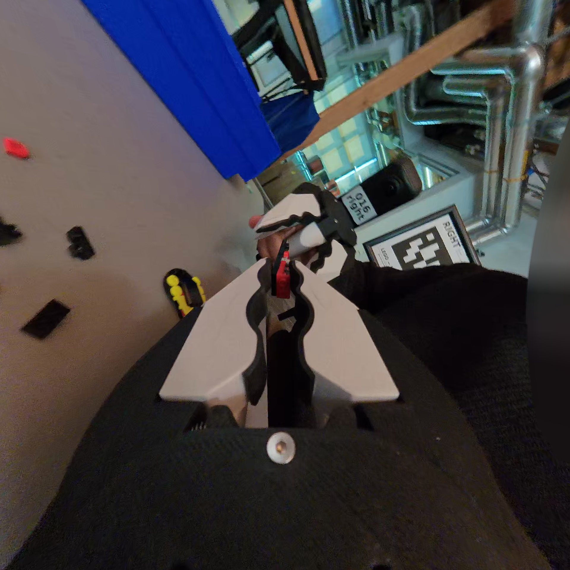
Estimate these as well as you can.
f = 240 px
[INFO] depth of the point at (112, 343): 4.9 inches
[INFO] the point at (393, 79) z-depth: 88.6 inches
[INFO] the point at (496, 135) depth value: 86.4 inches
[INFO] range the point at (112, 343) to the point at (557, 546): 11.1 inches
[INFO] the point at (557, 546) range from camera: 5.6 inches
[INFO] camera range to the point at (220, 442): 2.0 inches
[INFO] the point at (496, 143) rearward offset from the point at (239, 106): 75.9 inches
